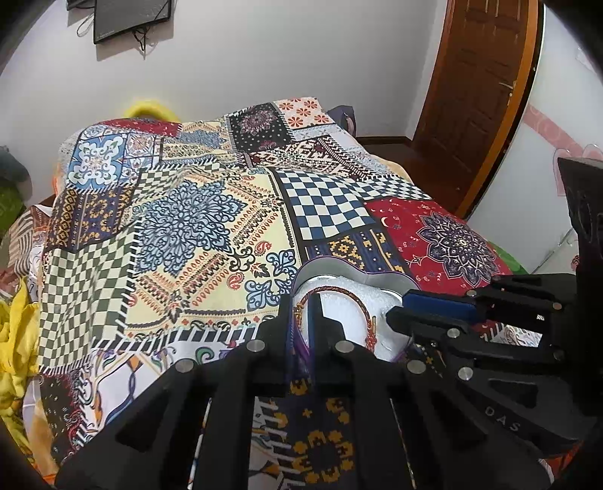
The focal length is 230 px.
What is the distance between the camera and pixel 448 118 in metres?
1.344

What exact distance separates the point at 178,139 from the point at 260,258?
0.450 metres

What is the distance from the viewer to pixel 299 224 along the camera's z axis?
235 millimetres

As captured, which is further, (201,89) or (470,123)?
(470,123)

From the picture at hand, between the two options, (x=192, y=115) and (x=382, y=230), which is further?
(x=192, y=115)

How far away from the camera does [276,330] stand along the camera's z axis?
0.295 ft

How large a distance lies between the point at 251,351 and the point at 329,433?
0.342 feet

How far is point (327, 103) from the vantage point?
1332 millimetres

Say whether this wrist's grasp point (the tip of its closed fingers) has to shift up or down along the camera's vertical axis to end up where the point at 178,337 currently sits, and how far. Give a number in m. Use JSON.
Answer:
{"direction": "down", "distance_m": 0.031}

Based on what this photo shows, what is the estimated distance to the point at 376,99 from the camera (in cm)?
144.8

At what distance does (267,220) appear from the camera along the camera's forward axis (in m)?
0.231

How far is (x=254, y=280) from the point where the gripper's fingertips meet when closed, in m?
0.075

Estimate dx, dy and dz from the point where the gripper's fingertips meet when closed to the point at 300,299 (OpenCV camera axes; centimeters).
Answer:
(-0.1, 0.6, 3.3)

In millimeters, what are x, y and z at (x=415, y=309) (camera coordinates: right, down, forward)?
(75, 44, 136)

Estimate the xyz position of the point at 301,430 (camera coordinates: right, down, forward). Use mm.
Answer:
(0, 125, 117)

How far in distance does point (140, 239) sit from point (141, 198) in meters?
0.134

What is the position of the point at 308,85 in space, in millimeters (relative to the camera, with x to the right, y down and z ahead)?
(38, -961, 1178)

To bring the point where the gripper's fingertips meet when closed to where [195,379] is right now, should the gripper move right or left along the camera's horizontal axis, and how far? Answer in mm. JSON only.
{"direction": "left", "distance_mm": 35}

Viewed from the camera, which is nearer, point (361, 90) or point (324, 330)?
point (324, 330)

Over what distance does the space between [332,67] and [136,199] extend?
4.580 ft

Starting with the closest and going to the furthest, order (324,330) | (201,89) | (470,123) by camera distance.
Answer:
(324,330)
(201,89)
(470,123)

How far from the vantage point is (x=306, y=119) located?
556mm

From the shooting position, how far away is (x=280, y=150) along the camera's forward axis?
50.4 cm

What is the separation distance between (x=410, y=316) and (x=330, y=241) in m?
0.124

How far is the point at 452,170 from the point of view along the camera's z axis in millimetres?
1457

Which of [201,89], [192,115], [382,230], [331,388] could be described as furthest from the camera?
[192,115]

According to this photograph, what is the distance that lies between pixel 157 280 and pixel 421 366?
0.206m
